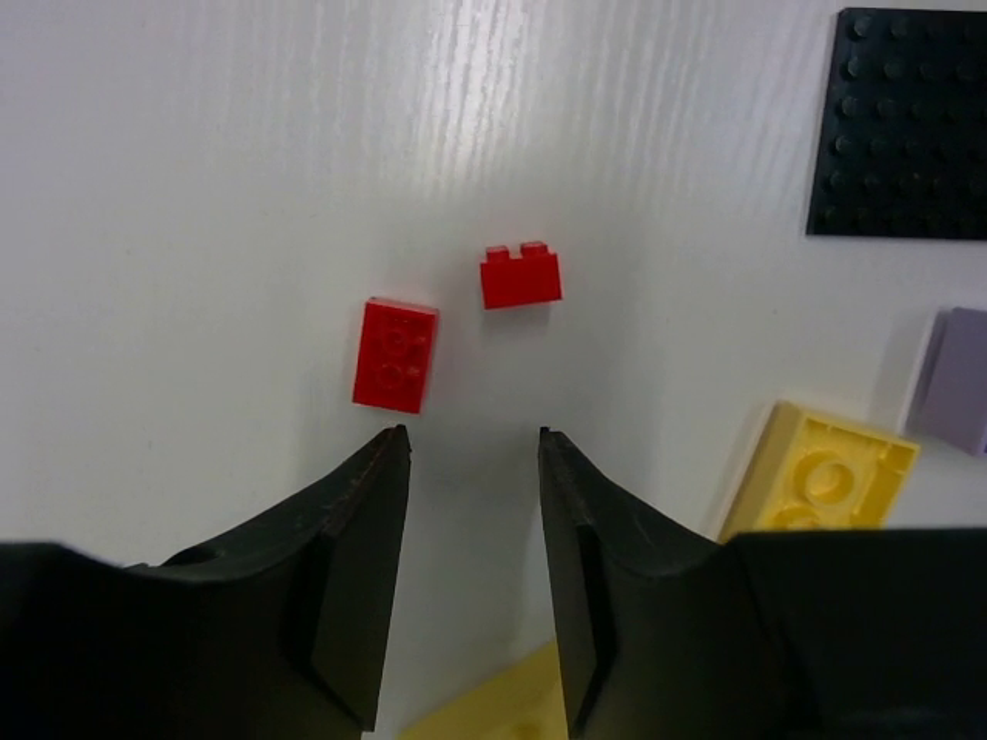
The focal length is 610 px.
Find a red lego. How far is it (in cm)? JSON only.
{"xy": [398, 330], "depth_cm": 13.6}
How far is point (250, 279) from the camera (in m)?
0.14
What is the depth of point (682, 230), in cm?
14.0
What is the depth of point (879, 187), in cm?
13.6
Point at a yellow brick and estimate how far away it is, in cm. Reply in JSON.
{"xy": [824, 470], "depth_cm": 14.6}
